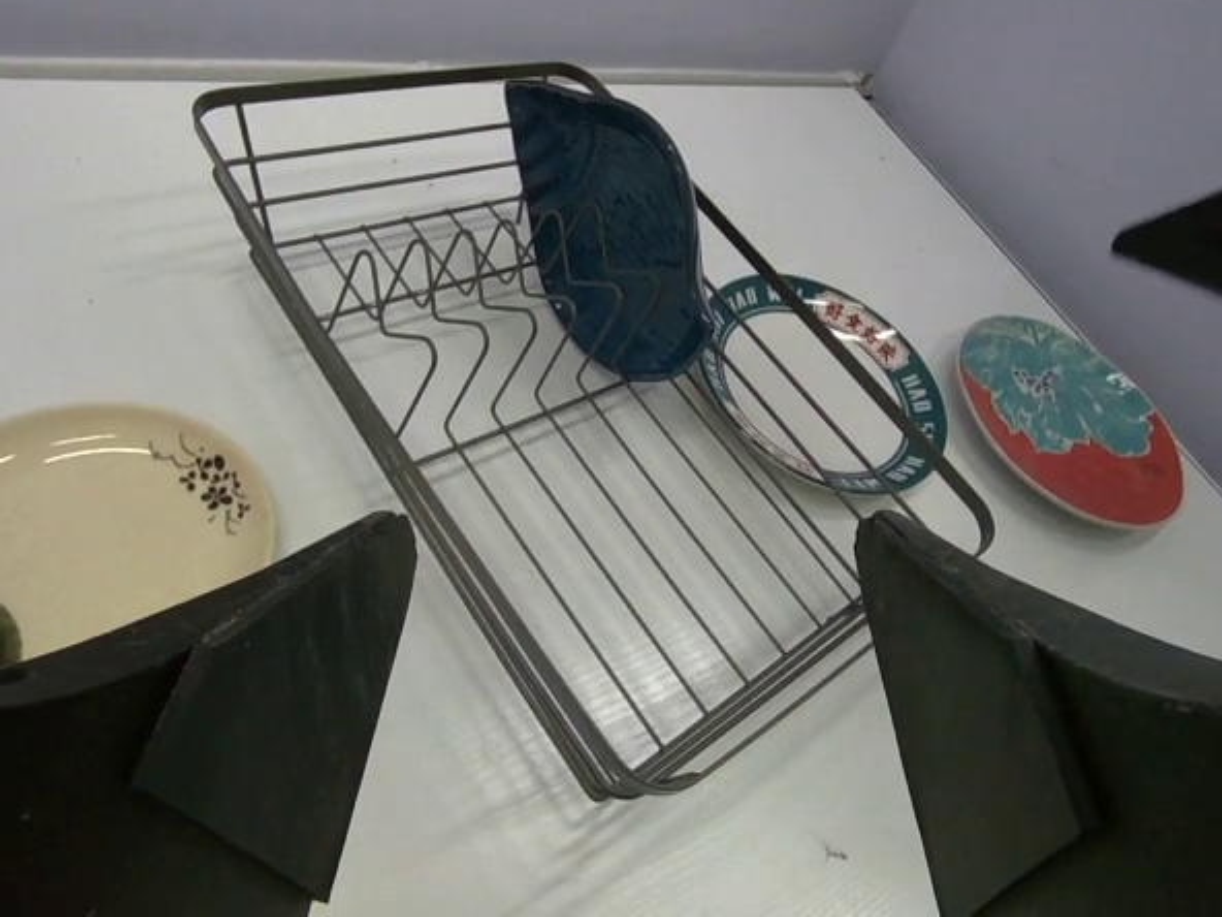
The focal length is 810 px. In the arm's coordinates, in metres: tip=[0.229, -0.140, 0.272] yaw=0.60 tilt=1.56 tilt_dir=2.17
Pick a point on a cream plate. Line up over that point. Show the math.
Cream plate: pixel (135, 509)
Going straight down, the gripper lands at: (449, 835)
Error right in the picture: about -0.168 m
Error up in the picture: about 0.127 m
Picture right, in the arm's axes = (cos(yaw), sin(yaw)) = (cos(0.60), sin(0.60)) = (0.825, 0.565)
Picture up, in the arm's axes = (-sin(yaw), cos(yaw)) = (-0.565, 0.825)
Move = error right * picture right + error up * picture up = -0.168 * (0.825, 0.565) + 0.127 * (-0.565, 0.825) = (-0.210, 0.010) m
Target = tip + move = (0.229, -0.140) + (-0.210, 0.010) = (0.019, -0.130) m
Distance to move = sqrt((-0.210)^2 + 0.010^2) = 0.210 m
Lined up before the move (within 0.02 m)? 0.210 >= 0.02, so no
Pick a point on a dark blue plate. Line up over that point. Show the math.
Dark blue plate: pixel (612, 213)
Going straight down, the gripper lands at: (449, 835)
Error right in the picture: about 0.031 m
Error up in the picture: about 0.316 m
Picture right, in the arm's axes = (cos(yaw), sin(yaw)) = (cos(0.60), sin(0.60)) = (0.825, 0.565)
Picture up, in the arm's axes = (-sin(yaw), cos(yaw)) = (-0.565, 0.825)
Move = error right * picture right + error up * picture up = 0.031 * (0.825, 0.565) + 0.316 * (-0.565, 0.825) = (-0.153, 0.278) m
Target = tip + move = (0.229, -0.140) + (-0.153, 0.278) = (0.076, 0.138) m
Distance to move = sqrt((-0.153)^2 + 0.278^2) = 0.317 m
Lined up before the move (within 0.02 m)? 0.317 >= 0.02, so no
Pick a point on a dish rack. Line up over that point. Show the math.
Dish rack: pixel (657, 585)
Going straight down, the gripper lands at: (449, 835)
Error right in the picture: about 0.094 m
Error up in the picture: about 0.136 m
Picture right, in the arm's axes = (cos(yaw), sin(yaw)) = (cos(0.60), sin(0.60)) = (0.825, 0.565)
Picture up, in the arm's axes = (-sin(yaw), cos(yaw)) = (-0.565, 0.825)
Move = error right * picture right + error up * picture up = 0.094 * (0.825, 0.565) + 0.136 * (-0.565, 0.825) = (0.001, 0.165) m
Target = tip + move = (0.229, -0.140) + (0.001, 0.165) = (0.230, 0.025) m
Distance to move = sqrt(0.001^2 + 0.165^2) = 0.165 m
Lined up before the move (within 0.02 m)? 0.165 >= 0.02, so no
